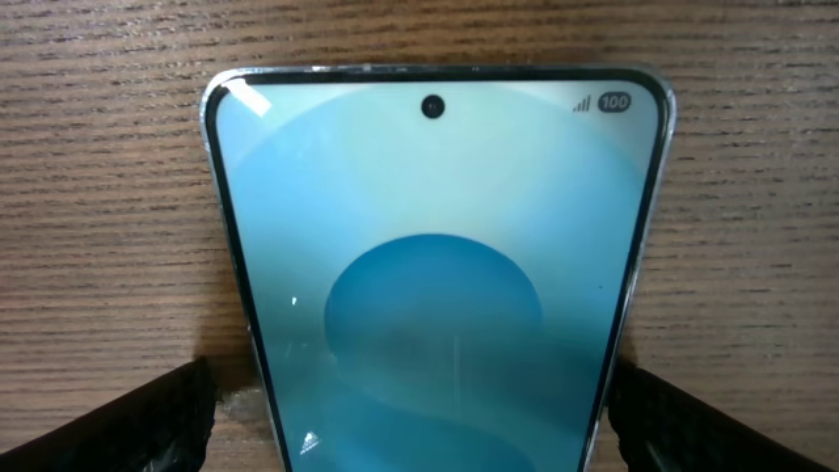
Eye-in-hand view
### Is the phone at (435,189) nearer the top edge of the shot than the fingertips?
Yes.

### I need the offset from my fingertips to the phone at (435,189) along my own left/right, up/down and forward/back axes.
0.1 in right, 1.9 in up and 0.2 in back to reach the phone.

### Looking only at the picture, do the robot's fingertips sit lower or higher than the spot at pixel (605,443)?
The robot's fingertips are higher in the picture.

